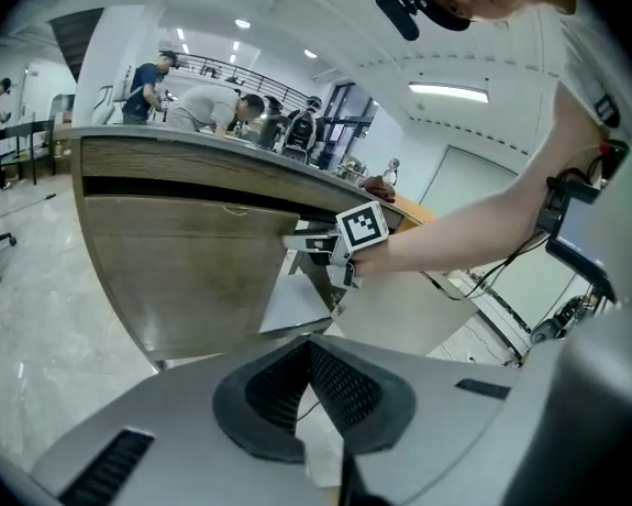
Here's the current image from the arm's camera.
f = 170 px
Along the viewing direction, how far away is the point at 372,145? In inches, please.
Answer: 160.5 inches.
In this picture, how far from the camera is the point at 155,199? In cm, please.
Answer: 15.1 centimetres.
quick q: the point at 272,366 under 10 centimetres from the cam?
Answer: Yes.
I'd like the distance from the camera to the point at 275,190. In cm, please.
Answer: 25.2 centimetres.
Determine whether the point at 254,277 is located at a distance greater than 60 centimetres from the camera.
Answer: No.
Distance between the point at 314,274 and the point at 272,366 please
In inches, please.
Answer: 31.2 inches.
